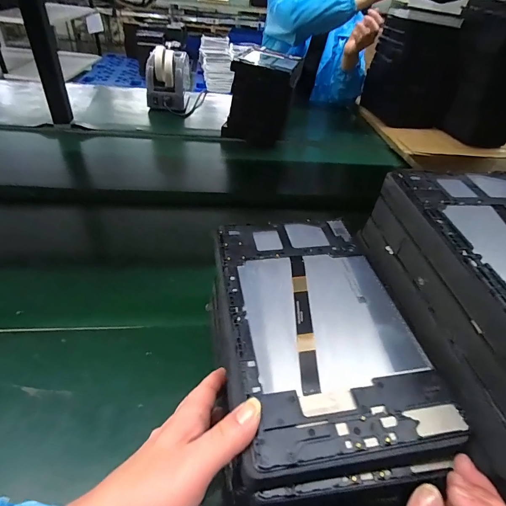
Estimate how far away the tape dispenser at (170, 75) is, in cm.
104.2
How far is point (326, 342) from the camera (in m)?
0.291
